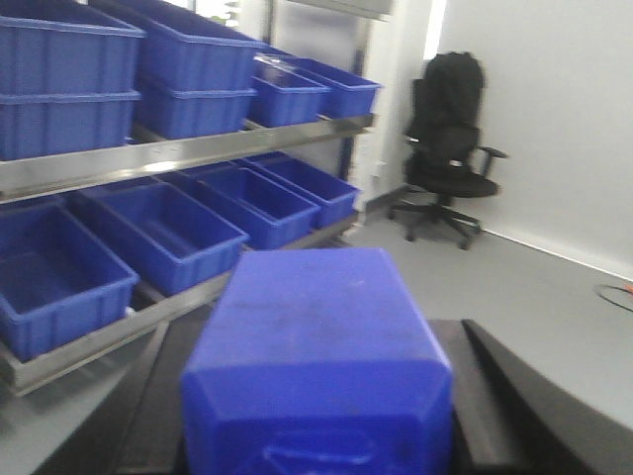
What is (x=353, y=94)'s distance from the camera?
2.15m

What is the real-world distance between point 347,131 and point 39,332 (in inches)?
57.30

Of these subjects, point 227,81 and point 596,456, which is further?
point 227,81

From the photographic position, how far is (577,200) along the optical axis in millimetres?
2923

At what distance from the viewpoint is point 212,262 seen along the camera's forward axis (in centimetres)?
155.3

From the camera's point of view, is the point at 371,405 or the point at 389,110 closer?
the point at 371,405

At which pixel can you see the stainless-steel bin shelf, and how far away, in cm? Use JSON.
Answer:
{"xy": [198, 154], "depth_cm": 138.6}

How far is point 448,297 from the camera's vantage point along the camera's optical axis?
2.29 meters

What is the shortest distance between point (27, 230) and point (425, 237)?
210.1 centimetres

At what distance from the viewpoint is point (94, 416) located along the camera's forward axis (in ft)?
0.25

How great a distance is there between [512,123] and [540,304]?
118.6cm

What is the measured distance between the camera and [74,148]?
3.789ft

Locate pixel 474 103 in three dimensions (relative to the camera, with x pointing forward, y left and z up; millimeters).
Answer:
(2913, -936, 699)

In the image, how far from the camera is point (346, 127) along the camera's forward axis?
7.166 ft

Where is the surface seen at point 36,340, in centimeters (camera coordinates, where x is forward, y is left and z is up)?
(117.1, 66.4, -28.4)

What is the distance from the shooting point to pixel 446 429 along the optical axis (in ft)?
0.24

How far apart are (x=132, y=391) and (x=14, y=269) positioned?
1660 mm

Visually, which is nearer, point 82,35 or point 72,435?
point 72,435
